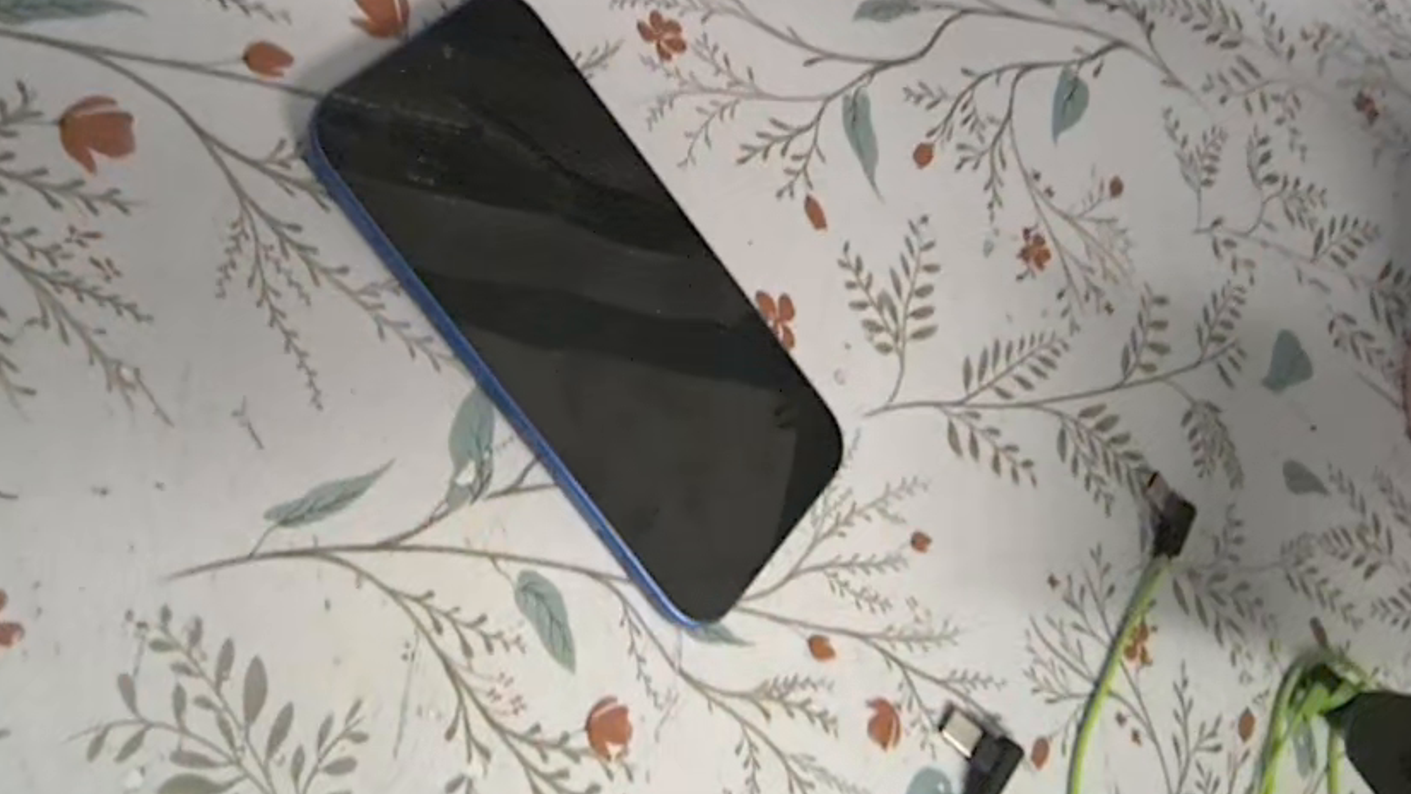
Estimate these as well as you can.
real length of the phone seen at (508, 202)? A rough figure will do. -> 15 centimetres
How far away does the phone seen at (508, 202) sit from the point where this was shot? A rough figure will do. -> 28 centimetres
